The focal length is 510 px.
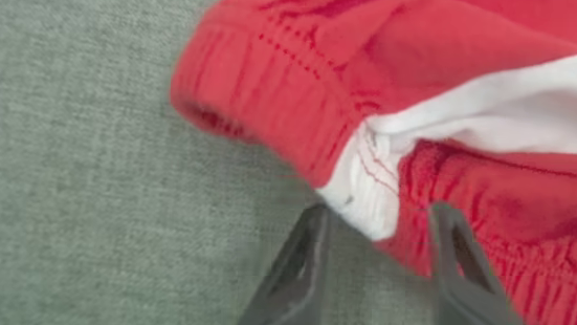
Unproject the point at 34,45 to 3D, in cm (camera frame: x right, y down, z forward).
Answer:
(-5.6, -2.6, 12.5)

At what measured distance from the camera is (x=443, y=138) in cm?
12.2

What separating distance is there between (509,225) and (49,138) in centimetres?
11.1

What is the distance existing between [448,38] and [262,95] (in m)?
0.041

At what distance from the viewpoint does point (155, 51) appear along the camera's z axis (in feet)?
0.436

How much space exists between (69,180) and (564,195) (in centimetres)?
11.9

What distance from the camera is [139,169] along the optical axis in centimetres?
12.0

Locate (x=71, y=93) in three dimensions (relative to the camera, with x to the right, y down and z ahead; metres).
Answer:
(-0.047, -0.015, 0.123)

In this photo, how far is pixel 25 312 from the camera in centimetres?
10.4

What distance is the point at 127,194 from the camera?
11.8cm

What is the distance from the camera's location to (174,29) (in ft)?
0.450

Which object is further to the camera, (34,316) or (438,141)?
(438,141)

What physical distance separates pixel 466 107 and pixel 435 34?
0.062 feet

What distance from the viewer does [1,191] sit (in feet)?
0.365

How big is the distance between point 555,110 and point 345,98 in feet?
0.178

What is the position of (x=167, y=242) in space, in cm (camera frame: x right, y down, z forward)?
(-2.6, 1.8, 11.6)

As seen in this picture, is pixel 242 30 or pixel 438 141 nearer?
pixel 242 30

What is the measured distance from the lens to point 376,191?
0.362 ft

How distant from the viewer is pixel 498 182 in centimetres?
12.6

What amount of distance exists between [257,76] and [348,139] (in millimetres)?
22
